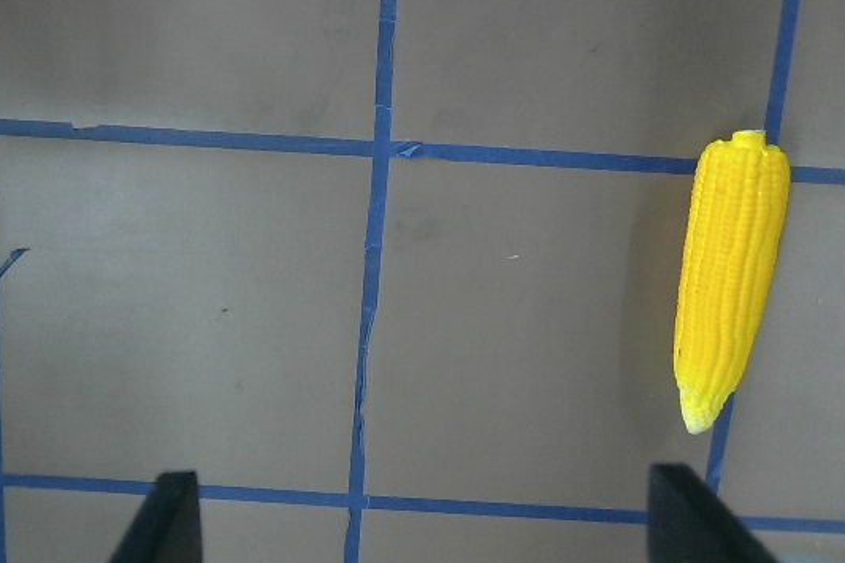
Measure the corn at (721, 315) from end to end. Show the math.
Physical size ≈ 18.4 cm
Edges: (704, 428), (750, 131)
Size in the image = √((750 − 704)² + (428 − 131)²) = 301 px
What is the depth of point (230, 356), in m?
0.48
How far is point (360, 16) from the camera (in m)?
0.44
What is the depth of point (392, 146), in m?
0.45
